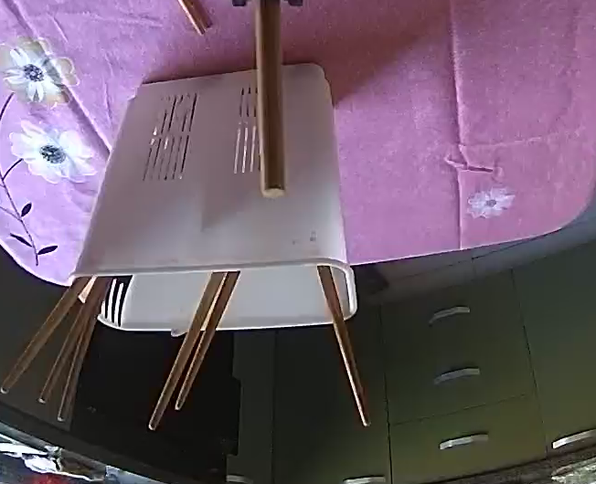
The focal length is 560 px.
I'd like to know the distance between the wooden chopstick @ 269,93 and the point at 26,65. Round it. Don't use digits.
Thirty-one centimetres

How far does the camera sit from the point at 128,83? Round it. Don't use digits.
Thirty-six centimetres

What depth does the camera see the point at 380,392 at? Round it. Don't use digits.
One hundred eighty centimetres

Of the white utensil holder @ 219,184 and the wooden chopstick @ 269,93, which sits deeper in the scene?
The white utensil holder

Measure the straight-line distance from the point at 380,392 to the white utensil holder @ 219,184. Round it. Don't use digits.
One hundred sixty-two centimetres

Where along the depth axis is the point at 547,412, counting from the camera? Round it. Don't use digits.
One hundred fifty centimetres

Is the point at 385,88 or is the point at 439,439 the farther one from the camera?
The point at 439,439

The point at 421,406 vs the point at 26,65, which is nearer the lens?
The point at 26,65

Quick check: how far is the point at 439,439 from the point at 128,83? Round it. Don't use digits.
One hundred fifty-five centimetres

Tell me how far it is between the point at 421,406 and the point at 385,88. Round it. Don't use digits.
One hundred fifty-one centimetres

